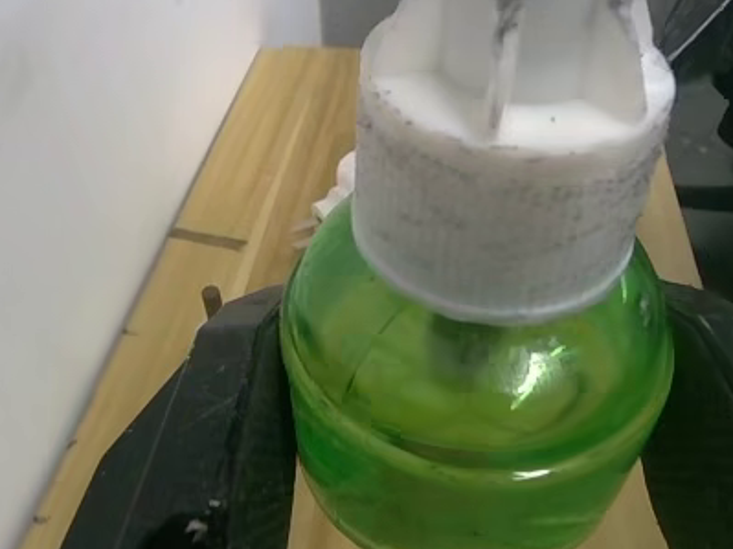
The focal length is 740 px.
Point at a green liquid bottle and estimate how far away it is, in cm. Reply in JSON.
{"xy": [467, 448], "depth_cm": 6.4}
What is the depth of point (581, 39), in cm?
5.5
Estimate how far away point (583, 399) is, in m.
0.067
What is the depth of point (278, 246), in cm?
41.1
